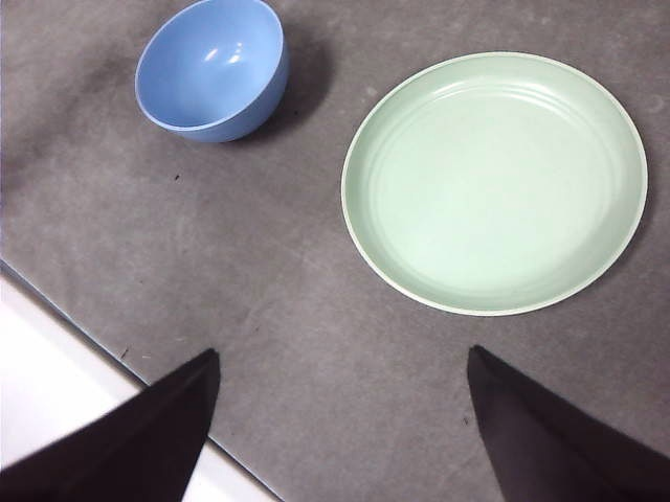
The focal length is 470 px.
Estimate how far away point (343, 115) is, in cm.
40.3
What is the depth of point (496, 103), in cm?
36.9
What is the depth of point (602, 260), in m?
0.29
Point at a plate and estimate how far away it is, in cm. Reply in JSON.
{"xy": [494, 177], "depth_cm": 35.0}
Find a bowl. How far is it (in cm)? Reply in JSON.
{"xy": [213, 70], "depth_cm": 43.9}
